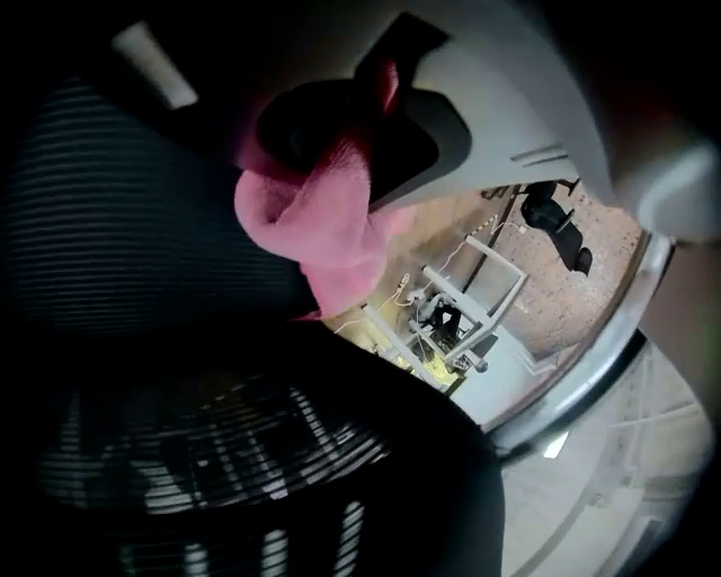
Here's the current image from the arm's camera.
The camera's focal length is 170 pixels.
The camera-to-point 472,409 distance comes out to two hundred twenty-seven centimetres.
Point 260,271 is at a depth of eleven centimetres.
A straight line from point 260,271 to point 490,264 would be three hundred fifty-eight centimetres long.
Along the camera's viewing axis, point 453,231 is one hundred twenty-eight centimetres out.
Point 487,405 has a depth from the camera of two hundred twenty-two centimetres.
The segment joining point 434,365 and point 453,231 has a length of two hundred sixty-six centimetres.
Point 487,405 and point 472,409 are twenty-nine centimetres apart.
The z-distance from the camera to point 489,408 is two hundred seventeen centimetres.
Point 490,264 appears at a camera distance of two hundred sixty-one centimetres.
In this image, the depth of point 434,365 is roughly three hundred centimetres.
